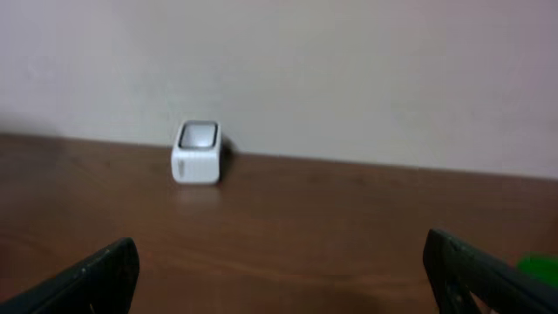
Seen from the camera, the scanner located at (196, 153) lies at a depth of 52 centimeters.
In this photo, of the spot at pixel (230, 223) and the spot at pixel (534, 162), the more distant one is the spot at pixel (534, 162).
The distance from the camera to the spot at pixel (439, 71) is 54 centimeters.
The distance separating the scanner located at (196, 153) and the spot at pixel (230, 223) is roughly 15 centimeters.
Straight-line distance, the spot at pixel (173, 59) to the spot at pixel (288, 260): 47 centimeters.
